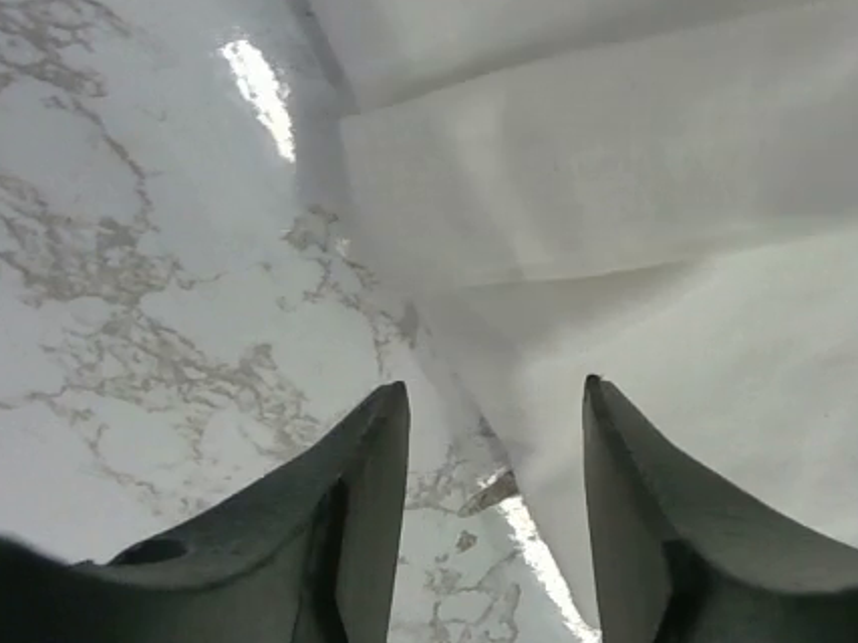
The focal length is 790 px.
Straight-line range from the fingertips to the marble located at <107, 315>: 9 cm.
